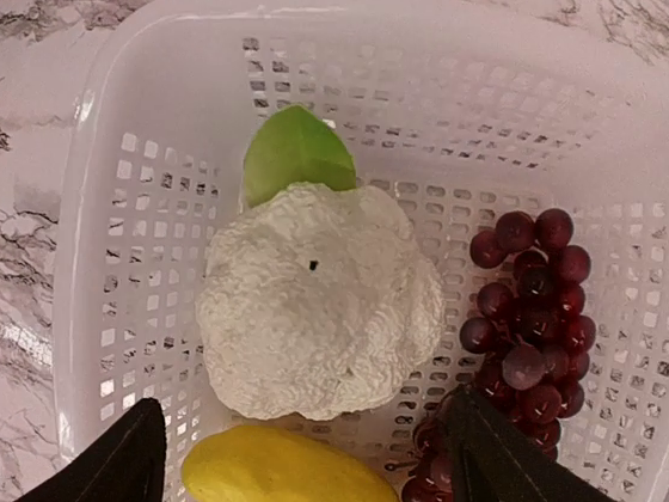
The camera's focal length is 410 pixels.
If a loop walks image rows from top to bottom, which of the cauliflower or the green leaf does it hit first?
the green leaf
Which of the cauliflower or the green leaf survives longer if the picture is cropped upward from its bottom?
the green leaf
